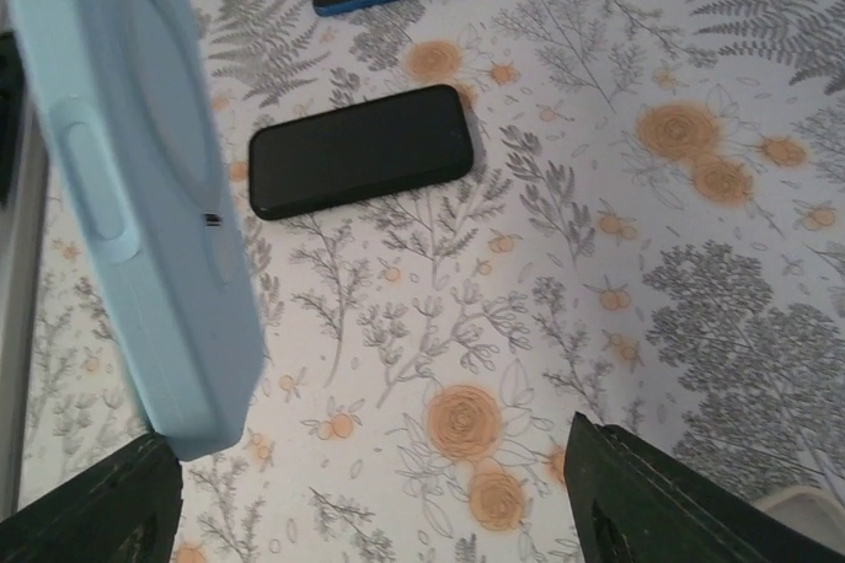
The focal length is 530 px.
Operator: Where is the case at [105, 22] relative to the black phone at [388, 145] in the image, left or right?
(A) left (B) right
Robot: A
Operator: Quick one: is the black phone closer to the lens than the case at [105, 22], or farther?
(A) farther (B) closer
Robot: A
